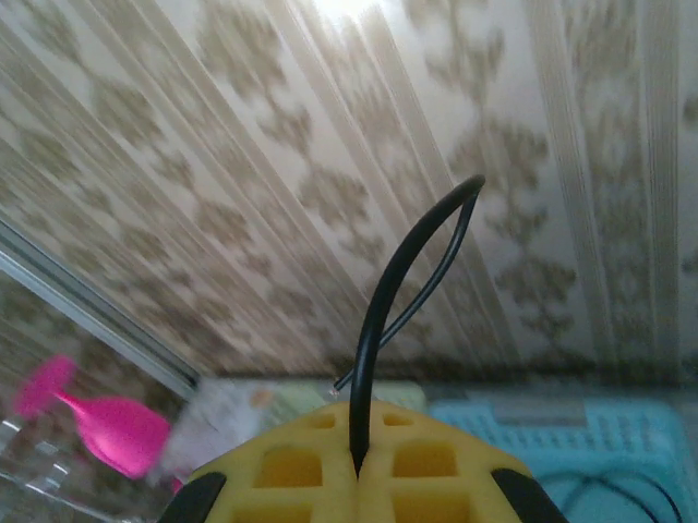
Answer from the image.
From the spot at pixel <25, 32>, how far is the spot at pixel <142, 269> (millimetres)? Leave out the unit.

305

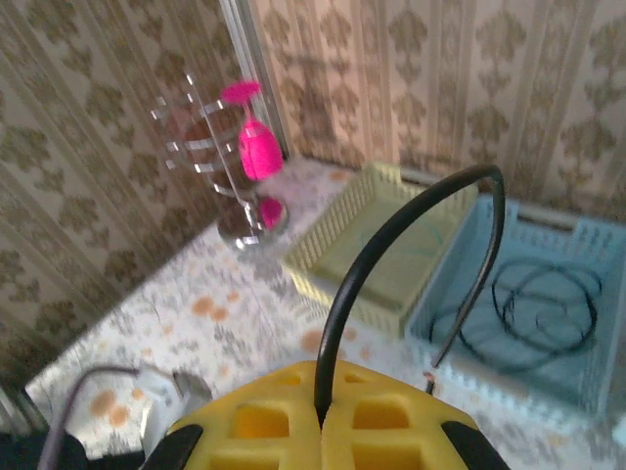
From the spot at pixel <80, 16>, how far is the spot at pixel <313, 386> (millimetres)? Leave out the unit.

707

